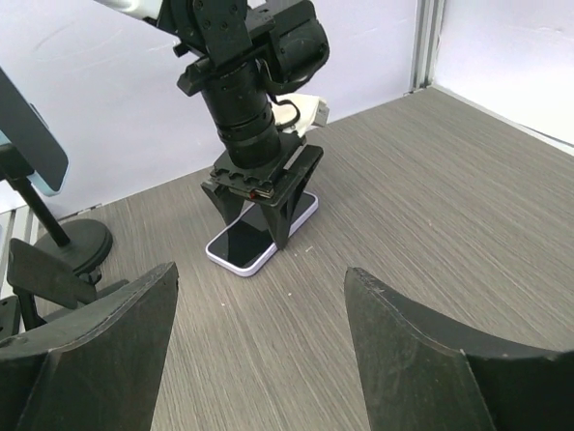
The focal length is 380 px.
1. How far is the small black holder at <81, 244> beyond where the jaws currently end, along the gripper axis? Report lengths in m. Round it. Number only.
0.22
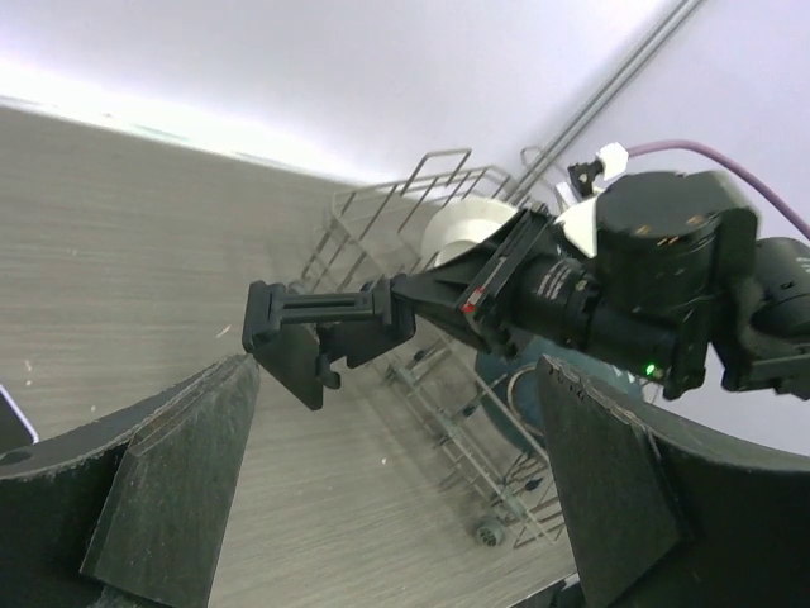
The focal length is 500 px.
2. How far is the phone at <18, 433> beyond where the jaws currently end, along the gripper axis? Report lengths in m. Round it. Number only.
0.09
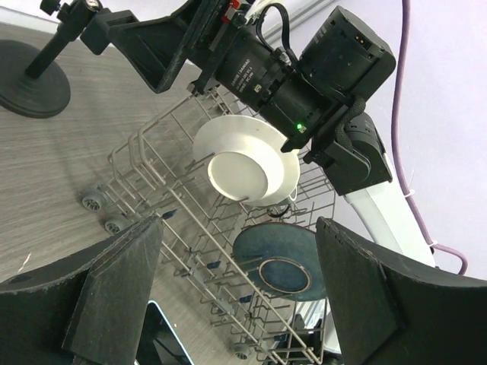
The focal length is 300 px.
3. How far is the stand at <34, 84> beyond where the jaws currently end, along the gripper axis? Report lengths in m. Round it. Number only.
0.29
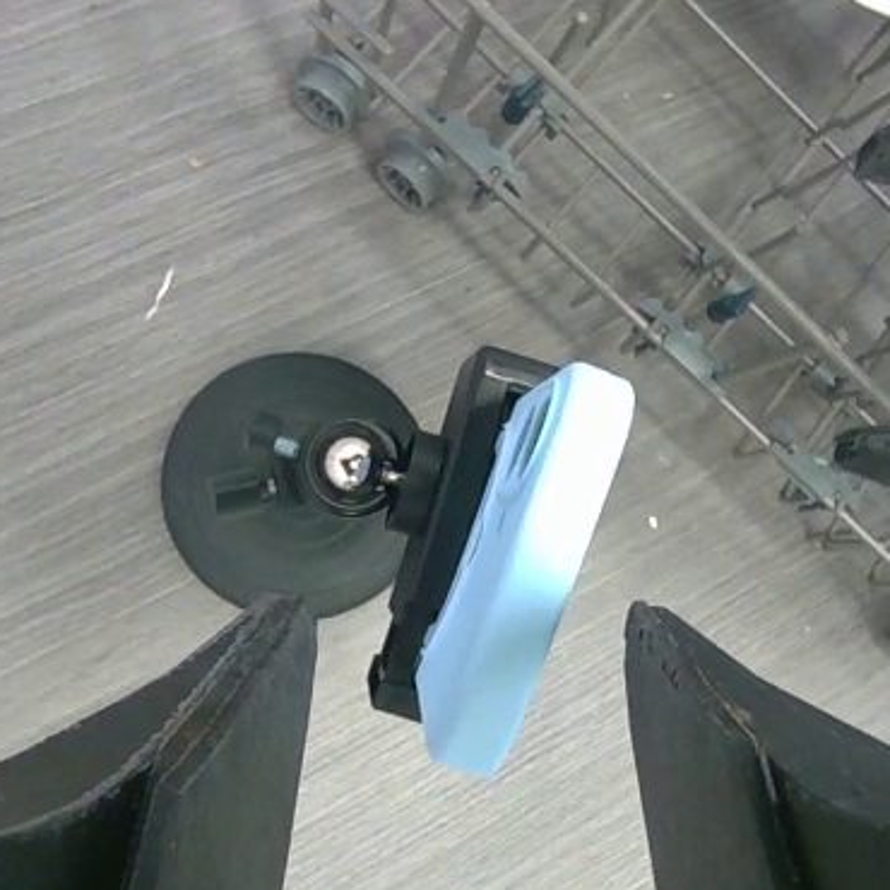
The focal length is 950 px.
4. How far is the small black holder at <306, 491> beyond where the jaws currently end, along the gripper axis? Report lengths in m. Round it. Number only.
0.07
